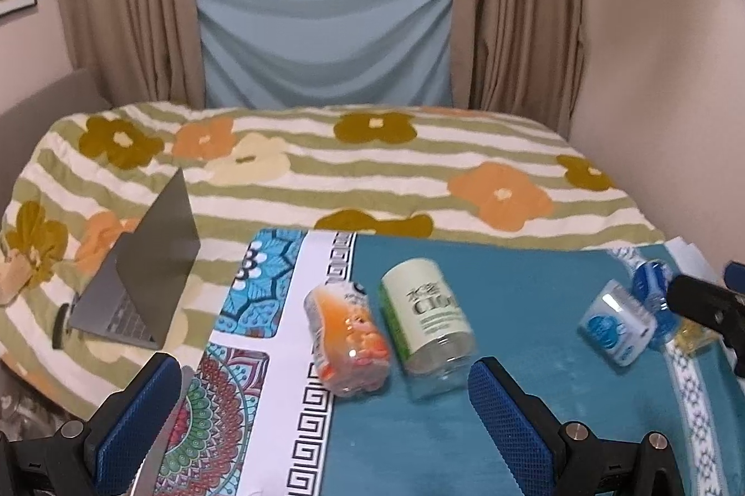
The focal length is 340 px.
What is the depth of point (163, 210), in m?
0.560
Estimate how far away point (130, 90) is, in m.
1.207
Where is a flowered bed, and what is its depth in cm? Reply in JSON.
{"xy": [385, 165], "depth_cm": 88.8}
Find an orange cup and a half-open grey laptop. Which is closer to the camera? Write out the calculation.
Orange cup: at (347, 342), depth ≈ 24.9 cm
Half-open grey laptop: at (147, 275), depth ≈ 50.5 cm
Comparison: 24.9 < 50.5
Closer: orange cup
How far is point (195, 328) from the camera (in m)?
0.582
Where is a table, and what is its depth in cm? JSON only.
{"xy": [413, 475], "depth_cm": 22.1}
